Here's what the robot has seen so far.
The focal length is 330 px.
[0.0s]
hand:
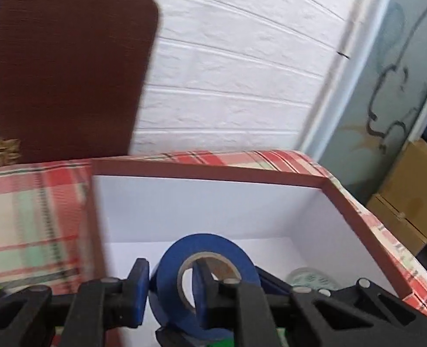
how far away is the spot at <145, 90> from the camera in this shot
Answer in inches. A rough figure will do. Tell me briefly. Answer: 18 in.
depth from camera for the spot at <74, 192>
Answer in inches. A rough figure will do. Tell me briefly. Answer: It's roughly 13 in from the lens.
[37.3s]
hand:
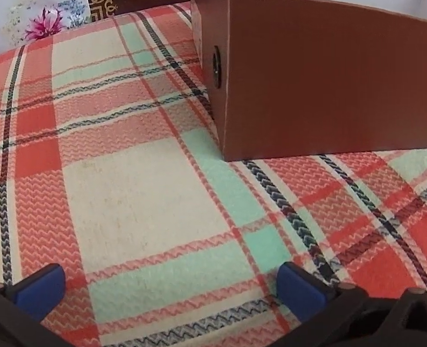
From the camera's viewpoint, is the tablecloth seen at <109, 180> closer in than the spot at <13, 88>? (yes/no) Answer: yes
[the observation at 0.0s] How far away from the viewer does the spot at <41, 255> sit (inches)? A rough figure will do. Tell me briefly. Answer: The depth is 10 in.
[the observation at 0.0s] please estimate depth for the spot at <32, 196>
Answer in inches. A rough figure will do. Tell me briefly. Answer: About 12 in from the camera.
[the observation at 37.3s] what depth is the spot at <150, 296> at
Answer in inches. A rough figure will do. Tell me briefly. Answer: Approximately 5 in.
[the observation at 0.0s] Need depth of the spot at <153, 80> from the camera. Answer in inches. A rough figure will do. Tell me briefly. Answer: The spot at <153, 80> sits about 17 in away.
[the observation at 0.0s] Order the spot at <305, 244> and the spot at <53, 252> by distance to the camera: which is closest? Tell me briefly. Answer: Going with the spot at <53, 252>.
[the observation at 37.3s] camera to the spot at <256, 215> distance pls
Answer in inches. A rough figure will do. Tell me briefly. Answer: That's 6 in.
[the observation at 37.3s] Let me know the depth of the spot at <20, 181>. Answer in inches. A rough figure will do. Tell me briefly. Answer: It's roughly 7 in from the lens.
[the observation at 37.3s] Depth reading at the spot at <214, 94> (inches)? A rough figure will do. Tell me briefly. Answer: Its depth is about 8 in.
